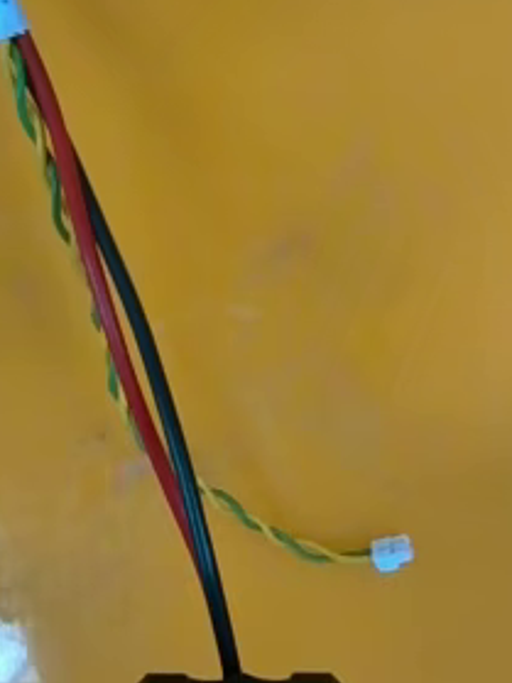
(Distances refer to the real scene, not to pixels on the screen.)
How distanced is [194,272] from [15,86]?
3.6 cm

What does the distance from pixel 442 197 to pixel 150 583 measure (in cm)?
7.7

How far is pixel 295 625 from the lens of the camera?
16.3 centimetres

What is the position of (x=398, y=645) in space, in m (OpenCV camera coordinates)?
(0.023, 0.049, 0.166)

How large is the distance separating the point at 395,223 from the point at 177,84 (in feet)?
0.119

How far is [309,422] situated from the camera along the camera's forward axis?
149 millimetres

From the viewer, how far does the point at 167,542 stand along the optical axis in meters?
0.156

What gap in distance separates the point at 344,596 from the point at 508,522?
2.9 cm

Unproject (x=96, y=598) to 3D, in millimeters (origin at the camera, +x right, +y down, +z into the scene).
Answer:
(-26, 41, 160)

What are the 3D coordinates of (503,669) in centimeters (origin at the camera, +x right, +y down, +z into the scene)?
(4.1, 5.4, 16.8)

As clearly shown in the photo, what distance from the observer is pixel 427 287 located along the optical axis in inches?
5.53

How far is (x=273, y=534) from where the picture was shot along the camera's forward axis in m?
0.156

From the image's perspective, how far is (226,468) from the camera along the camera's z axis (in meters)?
0.151

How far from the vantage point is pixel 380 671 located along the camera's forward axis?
168 millimetres

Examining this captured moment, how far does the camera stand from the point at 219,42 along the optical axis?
0.412ft

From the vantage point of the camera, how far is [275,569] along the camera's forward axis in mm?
159
